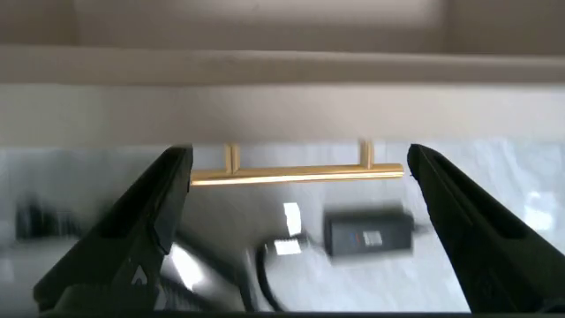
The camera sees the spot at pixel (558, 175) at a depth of 29.9 inches.
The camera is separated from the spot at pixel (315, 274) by 25.5 inches.
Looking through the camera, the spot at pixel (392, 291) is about 27.1 inches away.
